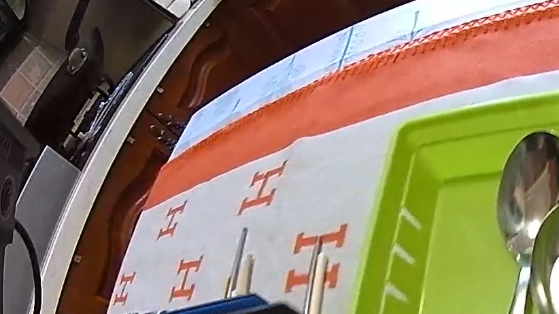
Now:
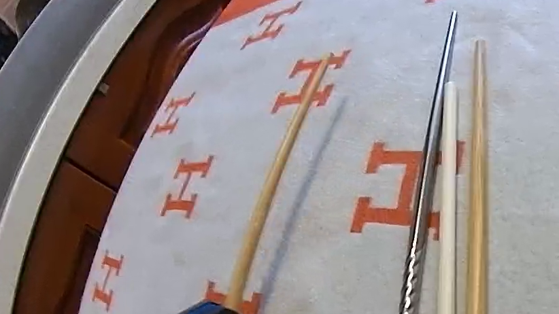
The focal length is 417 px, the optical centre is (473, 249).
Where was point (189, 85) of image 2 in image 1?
[131, 264]
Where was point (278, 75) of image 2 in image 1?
[172, 271]
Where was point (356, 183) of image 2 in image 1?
out of view
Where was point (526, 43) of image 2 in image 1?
[272, 253]
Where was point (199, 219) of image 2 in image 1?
out of view
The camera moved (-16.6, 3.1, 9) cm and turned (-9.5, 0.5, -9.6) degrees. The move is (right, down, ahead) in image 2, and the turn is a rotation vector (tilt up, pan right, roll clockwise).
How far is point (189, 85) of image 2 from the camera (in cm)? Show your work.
Same point in image 1: (131, 264)
Lens distortion: too large to triangulate
Depth ~ 28.5 cm
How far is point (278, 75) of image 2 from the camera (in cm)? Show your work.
Same point in image 1: (172, 271)
Lens distortion: too large to triangulate
Depth ~ 23.3 cm
